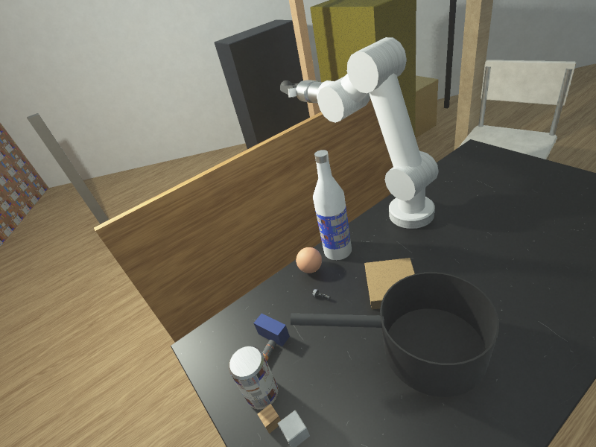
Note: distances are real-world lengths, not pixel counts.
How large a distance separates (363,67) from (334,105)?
12.6 cm

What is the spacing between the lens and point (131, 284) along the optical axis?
2454 mm

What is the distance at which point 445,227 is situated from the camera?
98.4 centimetres

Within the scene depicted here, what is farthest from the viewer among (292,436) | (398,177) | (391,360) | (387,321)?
(398,177)

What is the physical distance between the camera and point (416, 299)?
0.779 metres

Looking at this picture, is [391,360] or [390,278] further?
[390,278]

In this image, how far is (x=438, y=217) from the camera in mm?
1021

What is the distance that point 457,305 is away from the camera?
0.753 meters

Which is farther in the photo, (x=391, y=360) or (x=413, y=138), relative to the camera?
(x=413, y=138)

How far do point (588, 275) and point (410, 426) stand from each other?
52.1cm

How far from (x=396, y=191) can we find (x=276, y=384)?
0.562 metres

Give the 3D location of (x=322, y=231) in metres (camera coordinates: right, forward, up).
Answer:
(0.063, 0.921, -0.020)

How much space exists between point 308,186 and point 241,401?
33.58 inches

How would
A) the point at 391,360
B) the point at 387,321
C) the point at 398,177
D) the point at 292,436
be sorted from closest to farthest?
the point at 292,436
the point at 391,360
the point at 387,321
the point at 398,177

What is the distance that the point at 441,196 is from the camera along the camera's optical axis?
108.9 cm

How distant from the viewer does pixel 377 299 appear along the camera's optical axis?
810mm

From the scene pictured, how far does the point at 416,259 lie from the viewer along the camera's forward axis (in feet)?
3.007

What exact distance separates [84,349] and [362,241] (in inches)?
75.11

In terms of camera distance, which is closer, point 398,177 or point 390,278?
point 390,278

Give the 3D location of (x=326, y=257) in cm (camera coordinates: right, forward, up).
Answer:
(7.8, 98.4, -9.2)

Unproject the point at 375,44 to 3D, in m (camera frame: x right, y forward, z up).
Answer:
(0.176, 0.832, 0.410)

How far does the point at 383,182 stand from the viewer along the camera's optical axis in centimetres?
168.0

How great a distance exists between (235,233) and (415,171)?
0.654 meters
